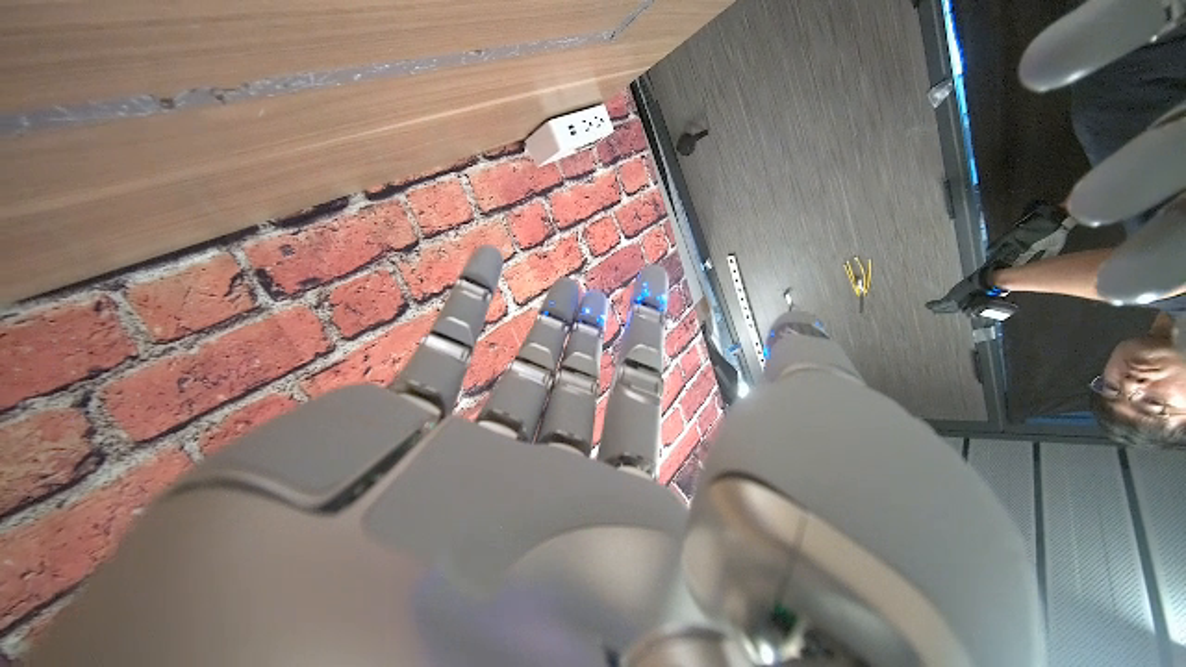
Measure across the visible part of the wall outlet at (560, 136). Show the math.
Actual span ≈ 15.3 cm
Edge pixels: (525, 152), (608, 116)
Span in pixels = √((608 - 525)² + (152 - 116)²) = 90 px
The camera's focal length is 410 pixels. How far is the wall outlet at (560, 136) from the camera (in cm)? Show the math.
Depth = focal length · actual span / span in pixels = 410 · 15.3 / 90 = 69.7 cm
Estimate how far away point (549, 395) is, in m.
0.128
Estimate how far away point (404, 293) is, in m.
0.543
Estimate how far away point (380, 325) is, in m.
0.519
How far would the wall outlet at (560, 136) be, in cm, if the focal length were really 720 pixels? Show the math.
Depth = focal length · actual span / span in pixels = 720 · 15.3 / 90 = 122.4 cm
